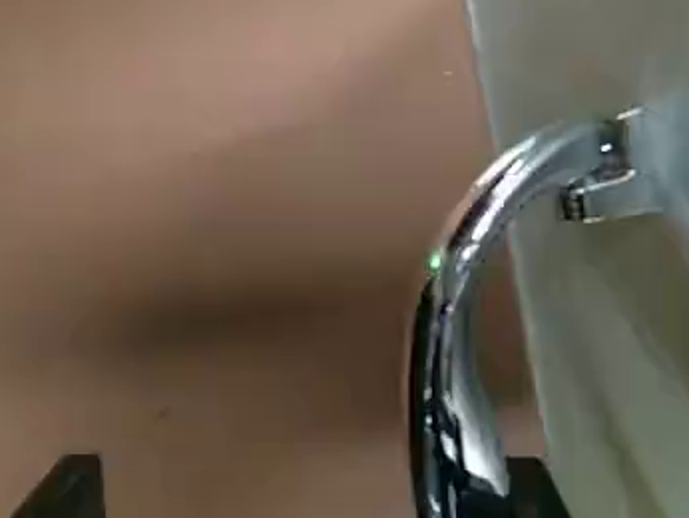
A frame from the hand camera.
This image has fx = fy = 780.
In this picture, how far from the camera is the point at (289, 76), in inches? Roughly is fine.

It's 13 in away.

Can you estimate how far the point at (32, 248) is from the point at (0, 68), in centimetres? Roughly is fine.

Somewhere around 8 cm.

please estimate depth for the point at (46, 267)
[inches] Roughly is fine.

Roughly 15 in from the viewpoint.

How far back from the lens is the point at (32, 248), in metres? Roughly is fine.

Around 0.37 m.

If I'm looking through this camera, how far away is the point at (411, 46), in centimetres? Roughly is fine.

33 cm.

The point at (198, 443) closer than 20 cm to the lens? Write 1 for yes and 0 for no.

0

